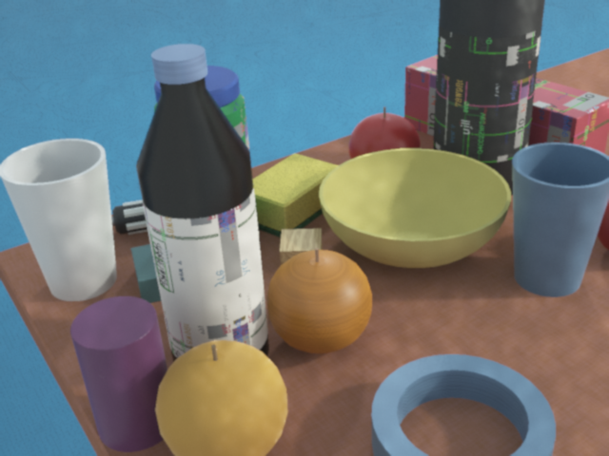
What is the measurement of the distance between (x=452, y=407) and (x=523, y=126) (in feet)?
0.984

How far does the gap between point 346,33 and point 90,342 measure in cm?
298.3

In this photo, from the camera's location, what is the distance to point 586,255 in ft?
1.803

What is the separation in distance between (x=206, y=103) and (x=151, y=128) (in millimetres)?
36

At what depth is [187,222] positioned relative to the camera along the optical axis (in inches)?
17.18

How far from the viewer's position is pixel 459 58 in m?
0.635

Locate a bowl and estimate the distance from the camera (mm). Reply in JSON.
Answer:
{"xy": [414, 205], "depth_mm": 677}

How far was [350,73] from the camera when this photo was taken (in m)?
2.821

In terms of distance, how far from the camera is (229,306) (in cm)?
47.3

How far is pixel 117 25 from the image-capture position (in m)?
3.536

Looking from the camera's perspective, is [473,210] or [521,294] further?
[473,210]

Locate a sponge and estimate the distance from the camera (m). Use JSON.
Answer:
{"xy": [289, 194], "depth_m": 0.651}

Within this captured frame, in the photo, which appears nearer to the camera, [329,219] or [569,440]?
[569,440]

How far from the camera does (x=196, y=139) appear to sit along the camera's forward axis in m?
0.422

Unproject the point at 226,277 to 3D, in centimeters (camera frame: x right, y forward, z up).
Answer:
(-4.8, 46.2, -3.1)

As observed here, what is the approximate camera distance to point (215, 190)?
0.429 meters

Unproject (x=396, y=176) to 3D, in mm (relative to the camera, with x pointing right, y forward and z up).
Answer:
(84, 684, 48)

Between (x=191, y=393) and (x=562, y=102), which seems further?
(x=562, y=102)

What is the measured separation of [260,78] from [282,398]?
98.28 inches
